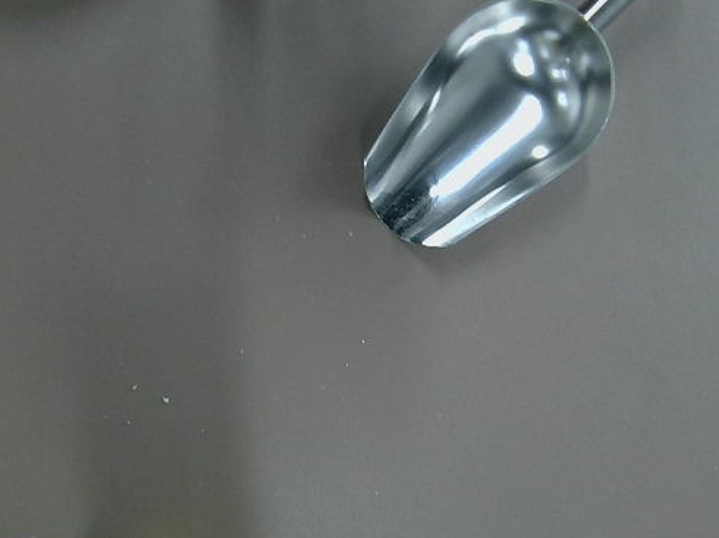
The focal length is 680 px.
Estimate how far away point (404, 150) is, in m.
0.381
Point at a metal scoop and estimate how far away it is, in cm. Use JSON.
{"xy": [509, 101], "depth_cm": 37.6}
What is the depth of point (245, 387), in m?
0.392
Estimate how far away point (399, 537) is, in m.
0.390
